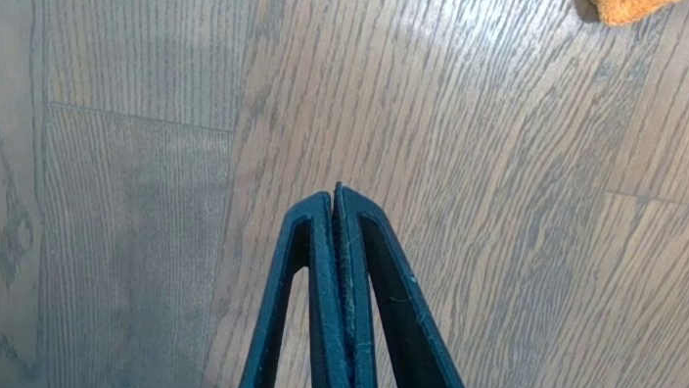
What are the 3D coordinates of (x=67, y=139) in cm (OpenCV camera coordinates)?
(-18.2, -3.6, 40.2)

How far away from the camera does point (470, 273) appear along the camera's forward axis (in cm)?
43.7

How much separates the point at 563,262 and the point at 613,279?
0.122ft

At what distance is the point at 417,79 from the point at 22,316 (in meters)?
0.324

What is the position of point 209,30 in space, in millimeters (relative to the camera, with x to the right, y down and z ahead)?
(-83, -99, 386)

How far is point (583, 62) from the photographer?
15.73 inches

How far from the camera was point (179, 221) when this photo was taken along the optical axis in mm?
421

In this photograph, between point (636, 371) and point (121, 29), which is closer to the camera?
point (121, 29)

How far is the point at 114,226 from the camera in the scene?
421 mm

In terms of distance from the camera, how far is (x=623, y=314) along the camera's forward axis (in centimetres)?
45.0

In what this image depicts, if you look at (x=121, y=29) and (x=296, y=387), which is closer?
(x=121, y=29)

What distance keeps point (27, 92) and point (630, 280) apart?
41.6 cm

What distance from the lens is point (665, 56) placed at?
40.1 centimetres

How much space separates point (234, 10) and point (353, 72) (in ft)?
0.266

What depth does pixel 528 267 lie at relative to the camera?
0.437 meters

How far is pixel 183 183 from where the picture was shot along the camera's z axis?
414 millimetres

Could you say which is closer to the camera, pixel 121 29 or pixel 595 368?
pixel 121 29

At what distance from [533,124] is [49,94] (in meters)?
0.306

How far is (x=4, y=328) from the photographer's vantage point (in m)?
0.441

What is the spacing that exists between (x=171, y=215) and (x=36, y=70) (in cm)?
12.5

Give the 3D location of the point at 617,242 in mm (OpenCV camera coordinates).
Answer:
(177, 33, 434)
